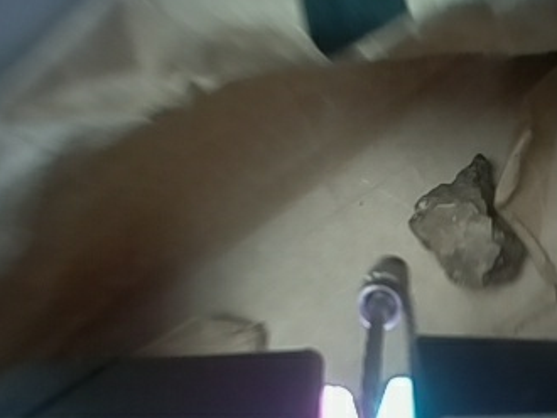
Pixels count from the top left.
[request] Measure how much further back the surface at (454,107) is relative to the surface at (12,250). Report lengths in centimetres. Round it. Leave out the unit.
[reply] 5
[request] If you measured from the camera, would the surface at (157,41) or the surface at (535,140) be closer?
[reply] surface at (157,41)
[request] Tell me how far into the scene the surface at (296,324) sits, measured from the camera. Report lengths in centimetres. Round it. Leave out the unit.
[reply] 19
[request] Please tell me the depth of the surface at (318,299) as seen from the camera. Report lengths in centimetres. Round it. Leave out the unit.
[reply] 19
